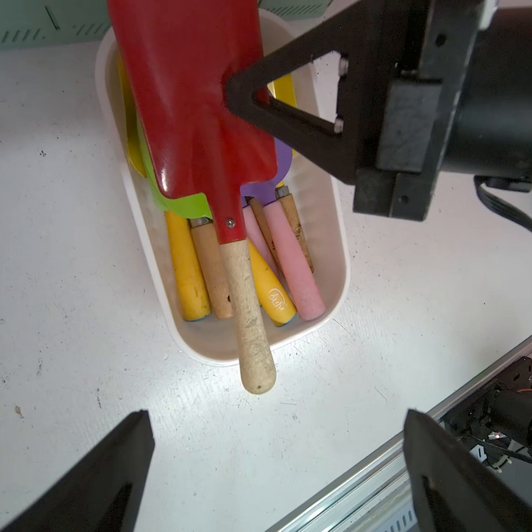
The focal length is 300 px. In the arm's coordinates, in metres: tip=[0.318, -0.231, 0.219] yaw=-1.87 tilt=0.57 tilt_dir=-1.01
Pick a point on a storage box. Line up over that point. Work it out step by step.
Storage box: at (334, 249)
Spot straight below the gripper: (196, 314)
Error right in the image ≈ 0.122 m
Error up in the image ≈ 0.052 m
Image right, in the arm's axes = (cos(yaw), sin(yaw)) = (cos(-1.87), sin(-1.87)) = (-0.295, -0.956)
Image up, in the arm's axes = (-sin(yaw), cos(yaw)) = (0.956, -0.295)
Move = error right · image right + error up · image up = 0.122 · (-0.295, -0.956) + 0.052 · (0.956, -0.295) = (0.014, -0.132) m
Target = tip + move = (0.318, -0.231) + (0.014, -0.132) = (0.332, -0.363) m
Distance to move = √(0.014² + (-0.132)²) = 0.133 m
Lined up before moving (within 0.02 m)? 0.133 ≥ 0.02, so no
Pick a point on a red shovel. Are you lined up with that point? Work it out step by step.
Red shovel: at (199, 115)
Spot straight below the gripper: (196, 314)
Error right in the image ≈ -0.011 m
Error up in the image ≈ 0.119 m
Image right, in the arm's axes = (cos(yaw), sin(yaw)) = (cos(-1.87), sin(-1.87)) = (-0.295, -0.956)
Image up, in the arm's axes = (-sin(yaw), cos(yaw)) = (0.956, -0.295)
Move = error right · image right + error up · image up = -0.011 · (-0.295, -0.956) + 0.119 · (0.956, -0.295) = (0.117, -0.025) m
Target = tip + move = (0.318, -0.231) + (0.117, -0.025) = (0.435, -0.256) m
Distance to move = √(0.117² + (-0.025)²) = 0.120 m
Lined up (within 0.02 m)? 0.120 ≥ 0.02, so no
